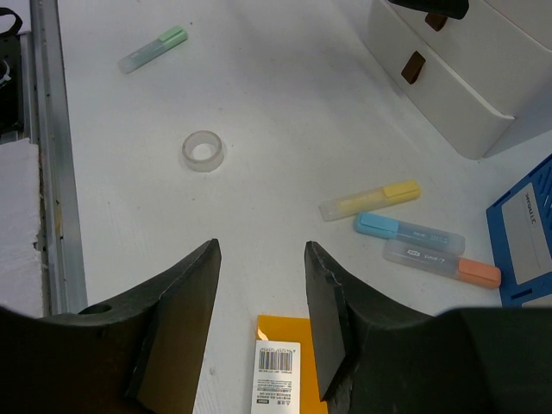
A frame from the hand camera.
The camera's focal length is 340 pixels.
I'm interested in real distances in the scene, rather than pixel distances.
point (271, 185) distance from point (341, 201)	3 inches
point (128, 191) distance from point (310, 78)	12 inches
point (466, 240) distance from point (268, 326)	9 inches
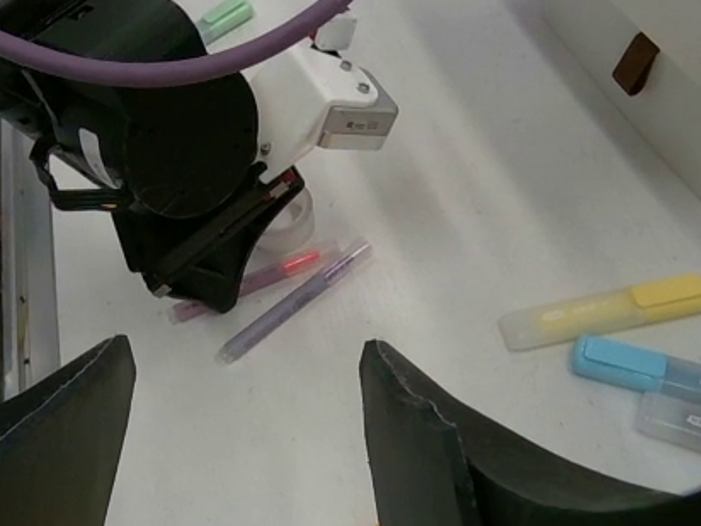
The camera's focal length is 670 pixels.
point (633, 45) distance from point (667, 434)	10 inches
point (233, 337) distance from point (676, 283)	10 inches
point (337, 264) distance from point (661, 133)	9 inches
